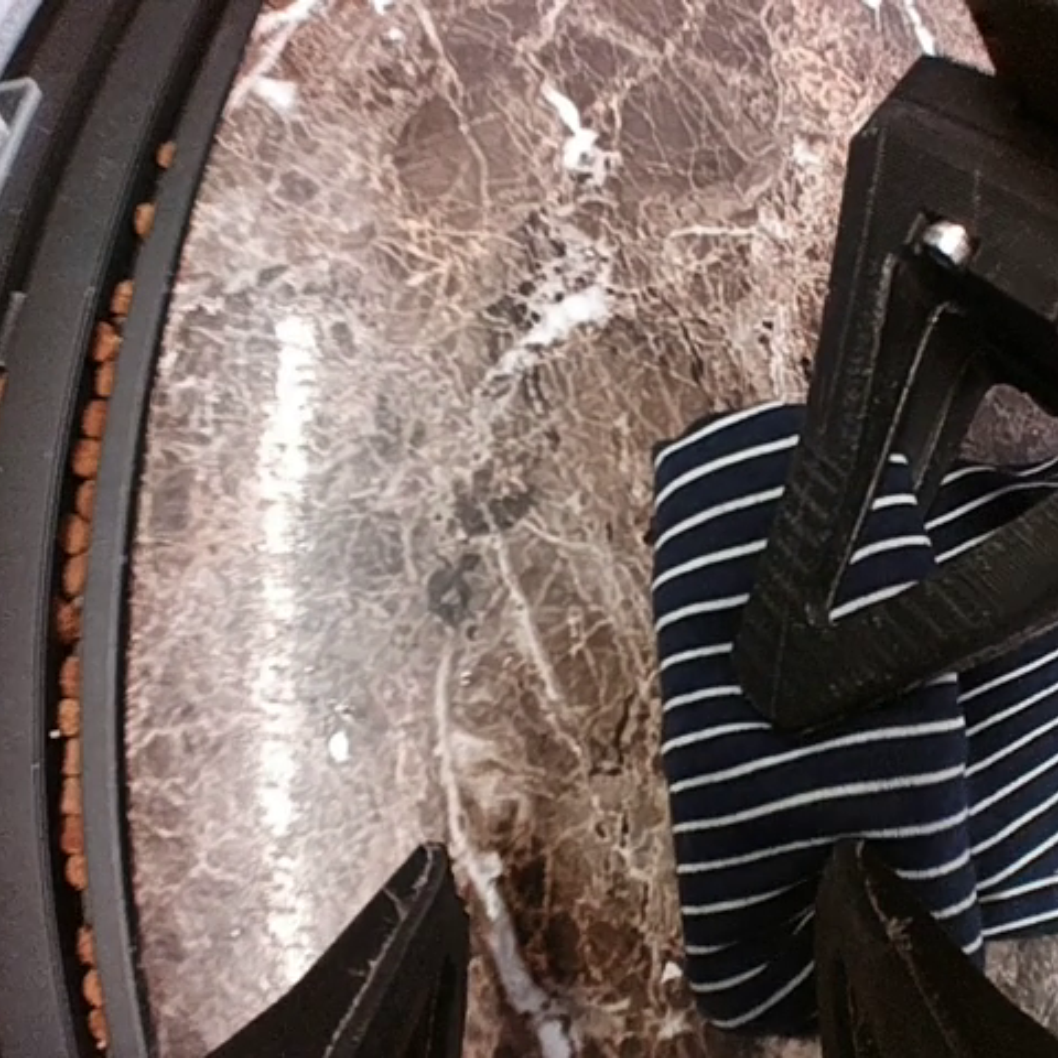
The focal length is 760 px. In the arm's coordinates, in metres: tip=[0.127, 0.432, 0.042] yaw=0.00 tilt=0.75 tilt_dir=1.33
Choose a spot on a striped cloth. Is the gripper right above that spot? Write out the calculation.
Striped cloth: pixel (1056, 787)
Going straight down, the gripper lands at: (603, 875)
Gap right in the picture ≈ 0.074 m
Gap up in the picture ≈ 0.011 m
Picture right, in the arm's axes = (cos(yaw), sin(yaw)) = (cos(0.00), sin(0.00)) = (1.000, 0.000)
Picture up, in the arm's axes = (-sin(yaw), cos(yaw)) = (0.000, 1.000)
Move = gap right × picture right + gap up × picture up = 0.074 × (1.000, 0.000) + 0.011 × (0.000, 1.000) = (0.074, 0.011) m
Goal = tip + move = (0.127, 0.432) + (0.074, 0.011) = (0.201, 0.443) m
Length of the move = √(0.074² + 0.011²) = 0.075 m
Lined up (within 0.02 m)? 0.075 ≥ 0.02, so no
